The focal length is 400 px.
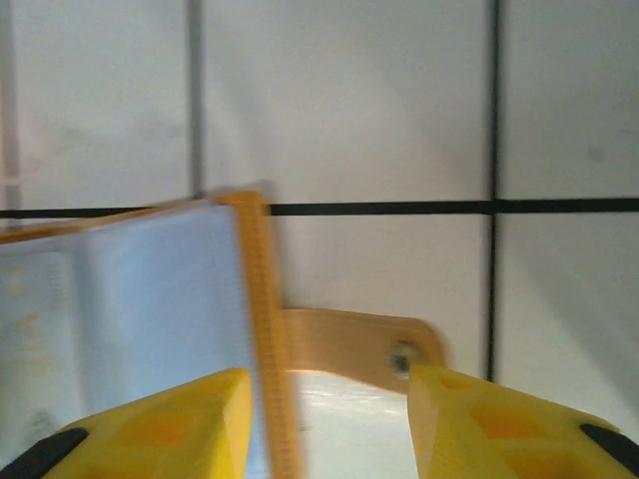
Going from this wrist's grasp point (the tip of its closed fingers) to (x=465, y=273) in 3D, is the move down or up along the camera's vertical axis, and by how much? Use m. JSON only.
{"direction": "up", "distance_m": 0.026}

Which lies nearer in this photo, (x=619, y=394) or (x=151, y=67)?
(x=619, y=394)

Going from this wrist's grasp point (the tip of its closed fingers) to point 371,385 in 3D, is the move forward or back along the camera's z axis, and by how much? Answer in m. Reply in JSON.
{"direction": "forward", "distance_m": 0.027}

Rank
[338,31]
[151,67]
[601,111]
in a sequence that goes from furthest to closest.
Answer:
[151,67] > [338,31] > [601,111]

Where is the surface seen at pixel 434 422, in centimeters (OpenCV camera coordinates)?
(2.1, 3.3, 7.2)

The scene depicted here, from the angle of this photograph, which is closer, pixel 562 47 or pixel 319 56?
pixel 562 47

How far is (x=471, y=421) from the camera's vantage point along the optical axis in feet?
0.217

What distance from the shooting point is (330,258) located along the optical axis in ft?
0.423

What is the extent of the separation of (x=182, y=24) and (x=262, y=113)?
0.048m

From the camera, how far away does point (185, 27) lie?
14.2 centimetres

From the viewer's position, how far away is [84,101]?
0.160 m

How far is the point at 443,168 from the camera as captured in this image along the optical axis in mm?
116

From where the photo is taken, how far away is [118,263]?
5.67 inches

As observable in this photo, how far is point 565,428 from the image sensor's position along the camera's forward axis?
2.42 inches

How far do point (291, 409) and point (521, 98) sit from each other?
11.9cm

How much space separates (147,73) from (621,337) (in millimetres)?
177

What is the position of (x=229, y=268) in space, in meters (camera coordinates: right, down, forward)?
(-0.030, 0.008, 0.133)

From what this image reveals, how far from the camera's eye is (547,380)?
0.110 m

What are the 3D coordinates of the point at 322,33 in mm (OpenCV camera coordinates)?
(1, -67, 126)

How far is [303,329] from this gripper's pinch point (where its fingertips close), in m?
0.038

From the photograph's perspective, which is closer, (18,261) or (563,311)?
(563,311)

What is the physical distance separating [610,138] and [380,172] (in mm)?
61

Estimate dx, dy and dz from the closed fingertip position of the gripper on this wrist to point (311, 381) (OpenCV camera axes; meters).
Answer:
(-0.005, 0.012, 0.041)

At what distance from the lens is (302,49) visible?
0.420 feet

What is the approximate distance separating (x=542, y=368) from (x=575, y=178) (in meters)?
0.053

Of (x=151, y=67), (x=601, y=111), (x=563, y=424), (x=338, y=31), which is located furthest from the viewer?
(x=151, y=67)

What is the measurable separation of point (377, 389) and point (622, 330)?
7.0cm
